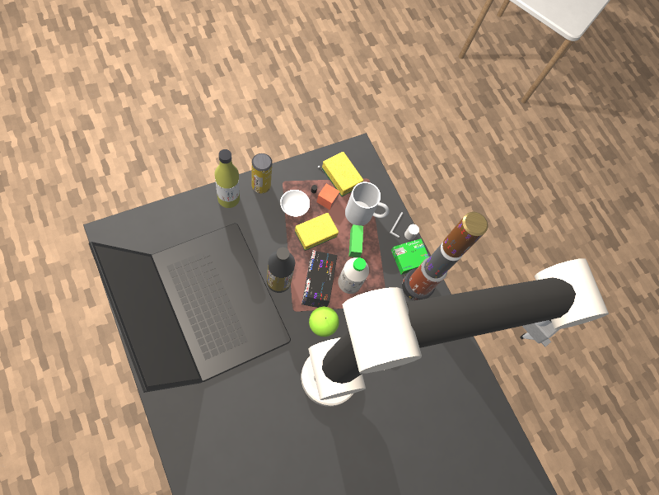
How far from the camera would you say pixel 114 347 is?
6.698ft

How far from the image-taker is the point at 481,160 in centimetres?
255.5

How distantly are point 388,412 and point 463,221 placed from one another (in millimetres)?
541

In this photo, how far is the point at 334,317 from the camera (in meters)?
1.373

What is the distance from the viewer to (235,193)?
4.748ft

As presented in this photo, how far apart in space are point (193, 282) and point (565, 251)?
68.02 inches

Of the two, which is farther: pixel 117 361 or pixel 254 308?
pixel 117 361

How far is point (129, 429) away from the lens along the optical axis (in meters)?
1.948

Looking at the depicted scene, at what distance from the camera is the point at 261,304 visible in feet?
4.633

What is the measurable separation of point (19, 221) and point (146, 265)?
3.642 feet

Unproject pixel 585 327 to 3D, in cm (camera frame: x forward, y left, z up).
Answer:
(231.8, -107.1, -33.6)

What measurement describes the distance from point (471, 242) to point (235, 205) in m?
0.671

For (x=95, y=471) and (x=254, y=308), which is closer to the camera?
(x=254, y=308)

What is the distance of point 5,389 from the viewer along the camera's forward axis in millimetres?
1942

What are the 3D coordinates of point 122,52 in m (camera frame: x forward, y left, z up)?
(2.513, 0.941, 0.885)

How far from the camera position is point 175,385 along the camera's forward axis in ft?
4.002

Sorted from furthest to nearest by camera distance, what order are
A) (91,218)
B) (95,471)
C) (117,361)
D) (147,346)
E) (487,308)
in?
(91,218), (117,361), (95,471), (147,346), (487,308)

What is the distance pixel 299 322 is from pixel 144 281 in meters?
0.394

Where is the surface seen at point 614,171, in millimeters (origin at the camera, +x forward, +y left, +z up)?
(2632, -1354, 362)

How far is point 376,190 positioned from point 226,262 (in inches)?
17.28

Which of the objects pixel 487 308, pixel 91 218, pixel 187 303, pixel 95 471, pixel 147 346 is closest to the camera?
pixel 487 308

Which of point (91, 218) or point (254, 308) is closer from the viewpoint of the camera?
point (254, 308)

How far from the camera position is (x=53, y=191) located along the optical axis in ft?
7.315
